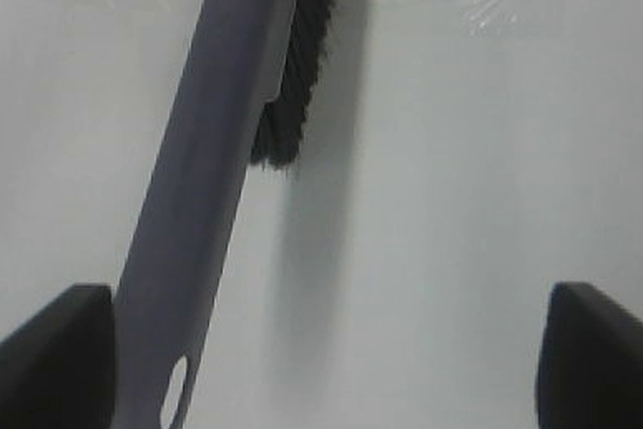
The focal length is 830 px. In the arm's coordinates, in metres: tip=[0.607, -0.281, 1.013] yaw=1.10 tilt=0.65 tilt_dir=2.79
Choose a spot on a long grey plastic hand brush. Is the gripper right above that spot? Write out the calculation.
Long grey plastic hand brush: at (236, 59)
Going straight down, the gripper lands at: (367, 362)
Offset right in the image ≈ -0.041 m
Offset up in the image ≈ 0.100 m
Image right, in the arm's axes = (cos(yaw), sin(yaw)) = (cos(1.10), sin(1.10)) = (0.454, 0.891)
Image up, in the arm's axes = (-sin(yaw), cos(yaw)) = (-0.891, 0.454)
Move = offset right * image right + offset up * image up = -0.041 * (0.454, 0.891) + 0.100 * (-0.891, 0.454) = (-0.108, 0.009) m
New position = tip + move = (0.607, -0.281) + (-0.108, 0.009) = (0.499, -0.272) m
Length of the move = sqrt((-0.108)^2 + 0.009^2) = 0.108 m
Lined up (within 0.02 m)? 0.108 >= 0.02, so no
